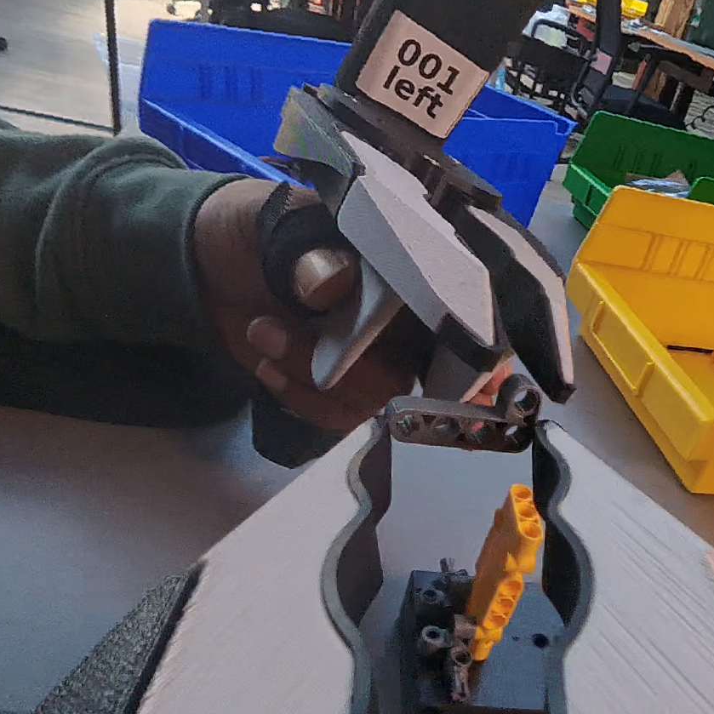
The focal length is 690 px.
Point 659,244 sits 48 centimetres from the camera.
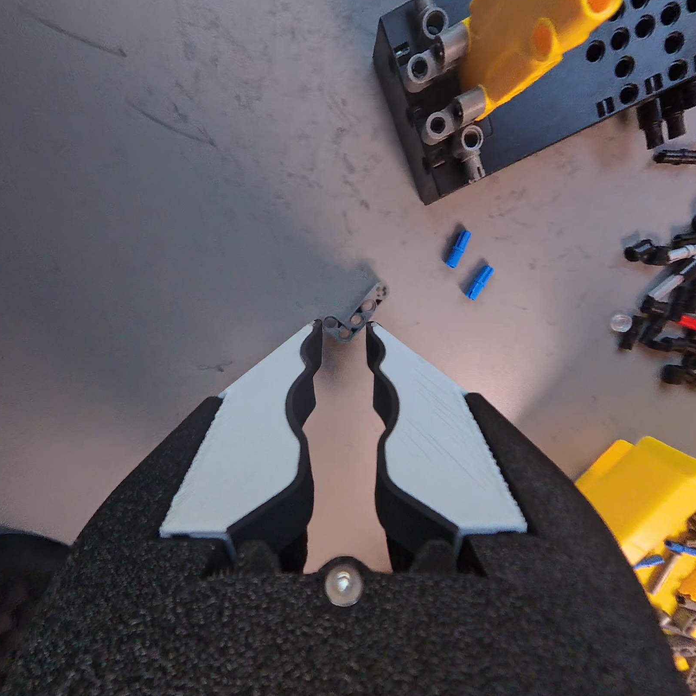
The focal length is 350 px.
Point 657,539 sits 14 centimetres from the camera.
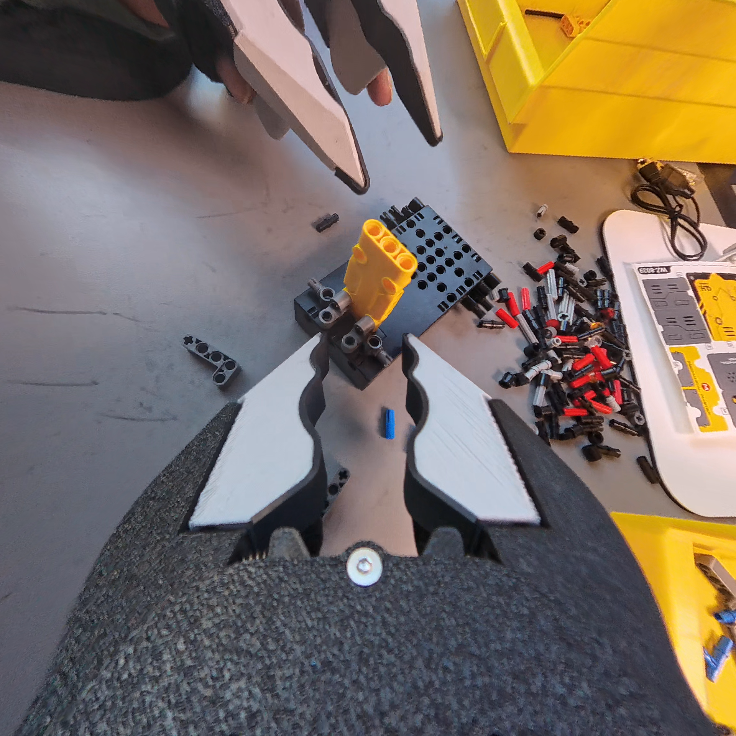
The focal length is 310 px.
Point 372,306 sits 13 centimetres from the camera.
